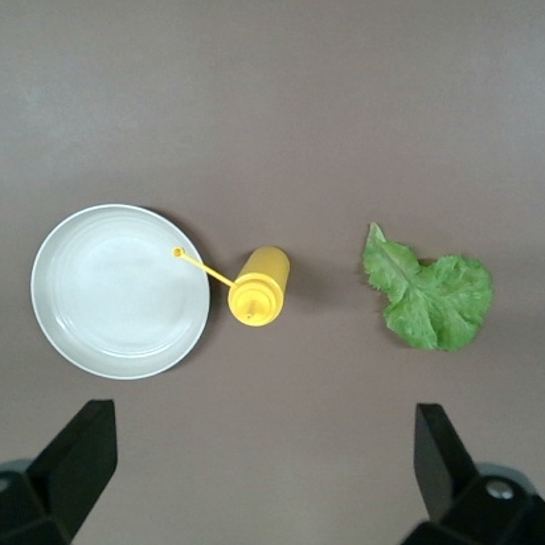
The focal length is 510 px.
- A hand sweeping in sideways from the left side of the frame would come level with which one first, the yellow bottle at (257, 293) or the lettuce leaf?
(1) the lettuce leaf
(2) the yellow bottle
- 2
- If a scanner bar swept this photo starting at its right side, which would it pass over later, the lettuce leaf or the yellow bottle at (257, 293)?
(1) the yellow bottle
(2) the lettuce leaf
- 1
